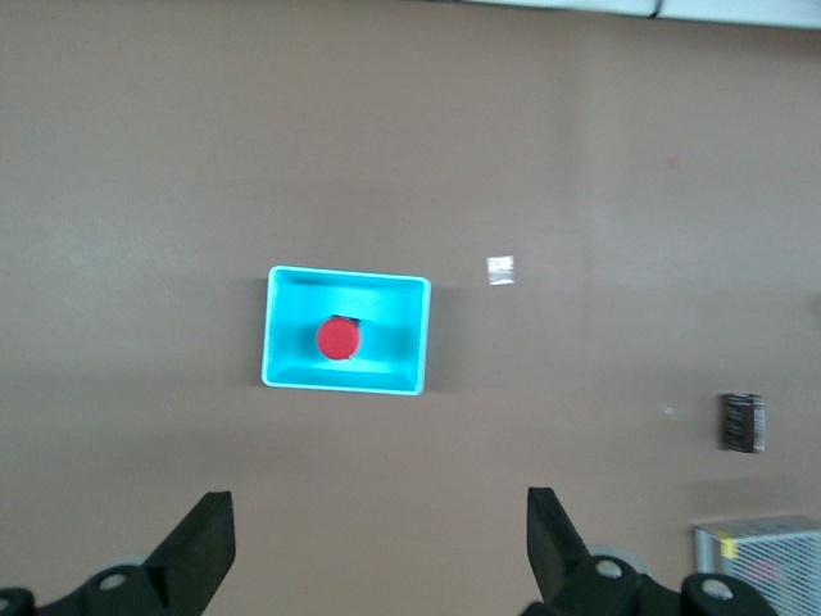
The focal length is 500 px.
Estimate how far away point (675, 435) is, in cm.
55.6
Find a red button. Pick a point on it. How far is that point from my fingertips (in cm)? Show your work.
Where the fingertips would meet: pixel (383, 501), depth ≈ 16.4 cm
Red button: pixel (338, 339), depth ≈ 44.9 cm
Ahead = object depth - fingertip depth = 44.9 - 16.4 = 28.5 cm
Right of the fingertips ≈ -5.9 cm
Down from the fingertips ≈ -3.9 cm
Distance = sqrt(ahead^2 + right^2 + down^2) = sqrt(28.5^2 + (-5.9)^2 + (-3.9)^2) = 29.4 cm
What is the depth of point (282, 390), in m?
0.52
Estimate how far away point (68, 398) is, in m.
0.50
